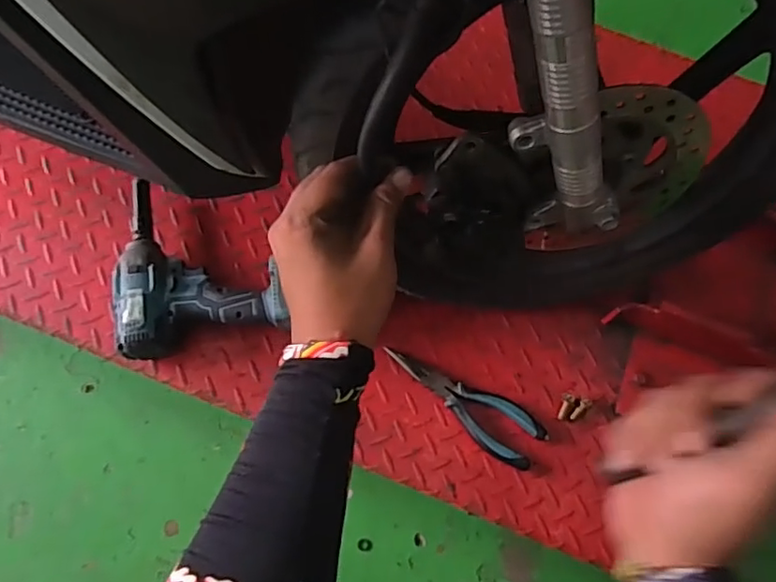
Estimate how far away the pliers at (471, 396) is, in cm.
63.6
